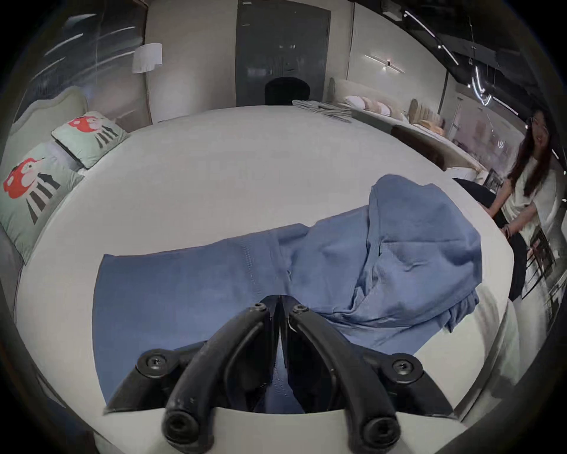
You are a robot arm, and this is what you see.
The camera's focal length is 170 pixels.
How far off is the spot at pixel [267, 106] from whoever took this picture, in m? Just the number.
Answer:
0.913
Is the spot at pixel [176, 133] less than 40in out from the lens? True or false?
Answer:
true
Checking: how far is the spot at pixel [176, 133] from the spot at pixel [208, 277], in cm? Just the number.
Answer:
62.5
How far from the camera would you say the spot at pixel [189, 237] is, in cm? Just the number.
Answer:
16.4
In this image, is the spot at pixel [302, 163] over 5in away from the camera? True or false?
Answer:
true
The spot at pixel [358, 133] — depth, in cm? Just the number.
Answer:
54.4
